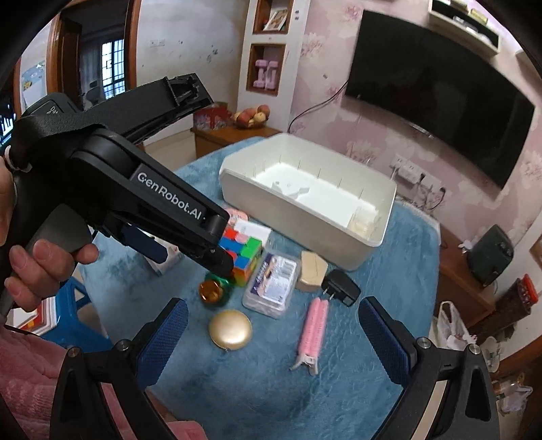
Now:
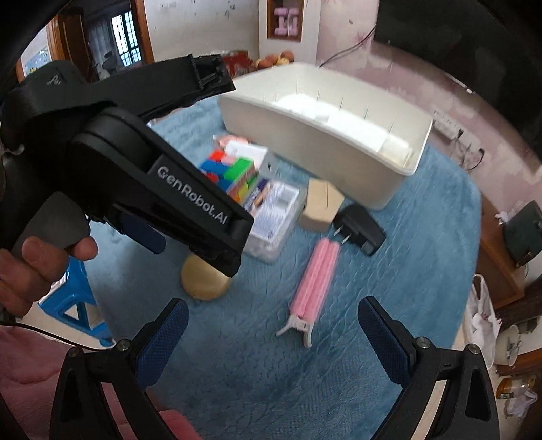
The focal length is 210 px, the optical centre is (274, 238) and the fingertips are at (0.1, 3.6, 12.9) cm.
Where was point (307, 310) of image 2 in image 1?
[311, 349]
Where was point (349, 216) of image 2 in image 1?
[333, 279]
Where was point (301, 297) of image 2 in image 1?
[306, 341]
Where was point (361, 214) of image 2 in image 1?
[341, 276]
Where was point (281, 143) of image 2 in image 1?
[274, 218]
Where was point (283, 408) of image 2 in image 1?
[302, 422]
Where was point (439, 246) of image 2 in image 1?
[403, 289]
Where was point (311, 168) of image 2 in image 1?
[301, 240]
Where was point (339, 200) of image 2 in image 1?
[325, 267]
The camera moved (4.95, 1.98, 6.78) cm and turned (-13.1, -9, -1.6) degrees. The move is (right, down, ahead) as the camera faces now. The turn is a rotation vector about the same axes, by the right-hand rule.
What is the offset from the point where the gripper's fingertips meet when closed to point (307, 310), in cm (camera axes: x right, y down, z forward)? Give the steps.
In image 1: (311, 349)
Lens distortion: too large to triangulate
Estimated depth: about 17.0 cm
Right of the camera: about 2.8 cm
Down from the camera: about 6.1 cm
Offset = (right, down, depth) - fingertips = (2.8, 6.1, 17.0) - (0.1, 3.6, 12.9) = (2.7, 2.5, 4.1) cm
If I closed now, would that point be between the fingertips? no
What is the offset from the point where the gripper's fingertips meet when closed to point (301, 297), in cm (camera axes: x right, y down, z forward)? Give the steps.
In image 1: (306, 341)
Lens distortion: small
With the camera's turn undone = (306, 341) rotated by (13.1, 9, 1.6) degrees = (335, 290)
Shift in x = 335 - 301 = 34 px
Pixels from centre = 335 - 274 = 61 px
Depth = (focal length * move right - pixels from centre * move ahead) / shift = (210 * 4.95 - 61 * 6.78) / 34 = (1039.5 - 413.58) / 34 = 625.92 / 34 = 18.4 cm
Right of the camera: about 2.5 cm
Down from the camera: about 5.4 cm
Offset = (right, down, depth) - fingertips = (2.5, 5.4, 18.4) - (0.1, 3.6, 12.9) = (2.4, 1.8, 5.5) cm
If I closed now, would that point be between the fingertips? no
